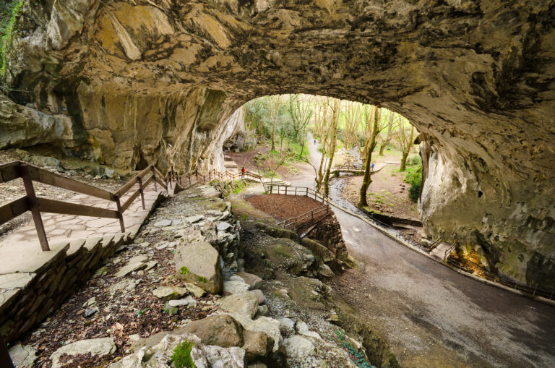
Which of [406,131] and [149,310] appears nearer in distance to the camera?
[149,310]

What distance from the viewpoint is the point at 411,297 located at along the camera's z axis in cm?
816

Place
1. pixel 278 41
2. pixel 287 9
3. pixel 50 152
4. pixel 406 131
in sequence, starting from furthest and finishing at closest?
1. pixel 406 131
2. pixel 50 152
3. pixel 278 41
4. pixel 287 9

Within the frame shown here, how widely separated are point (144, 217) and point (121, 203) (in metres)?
1.34

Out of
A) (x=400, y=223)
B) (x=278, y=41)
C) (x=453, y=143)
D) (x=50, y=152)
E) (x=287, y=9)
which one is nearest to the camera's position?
(x=287, y=9)

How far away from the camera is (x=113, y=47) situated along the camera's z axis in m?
6.26

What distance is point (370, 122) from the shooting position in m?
21.8

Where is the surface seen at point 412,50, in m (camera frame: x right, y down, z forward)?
(2.96, -2.91, 4.81)

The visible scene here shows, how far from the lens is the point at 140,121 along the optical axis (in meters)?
9.16

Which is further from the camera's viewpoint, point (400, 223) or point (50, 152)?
point (400, 223)

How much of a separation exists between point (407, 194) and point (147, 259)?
66.3 ft

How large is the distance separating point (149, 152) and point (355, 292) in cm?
1034

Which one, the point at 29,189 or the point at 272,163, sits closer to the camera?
the point at 29,189

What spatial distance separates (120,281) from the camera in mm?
2826

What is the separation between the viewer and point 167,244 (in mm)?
3822

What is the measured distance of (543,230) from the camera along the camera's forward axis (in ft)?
26.5

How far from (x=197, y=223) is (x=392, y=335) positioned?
6.37 meters

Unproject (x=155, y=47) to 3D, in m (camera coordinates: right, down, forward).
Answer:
(-3.34, -3.73, 6.00)

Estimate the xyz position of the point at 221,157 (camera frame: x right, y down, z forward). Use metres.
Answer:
(-4.83, -2.30, 18.95)

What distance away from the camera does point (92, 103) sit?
792 centimetres

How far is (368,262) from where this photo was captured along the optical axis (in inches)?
407

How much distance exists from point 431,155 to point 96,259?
15866mm

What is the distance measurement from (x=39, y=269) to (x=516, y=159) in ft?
38.4
